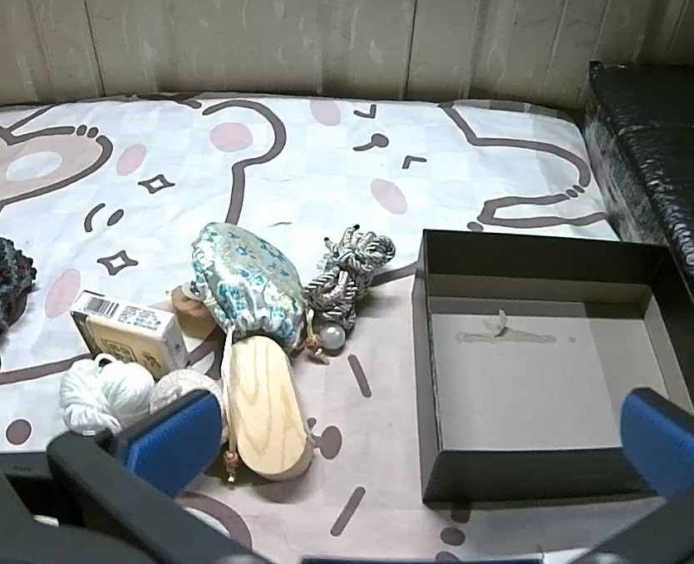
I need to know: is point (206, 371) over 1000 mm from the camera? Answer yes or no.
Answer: no
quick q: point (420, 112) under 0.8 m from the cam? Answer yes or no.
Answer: yes
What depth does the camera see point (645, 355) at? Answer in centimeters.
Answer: around 44.3 cm
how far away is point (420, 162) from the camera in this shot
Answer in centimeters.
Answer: around 58.7 cm
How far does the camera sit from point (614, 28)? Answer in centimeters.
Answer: around 57.5 cm
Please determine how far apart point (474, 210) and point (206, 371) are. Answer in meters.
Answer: around 0.276 m
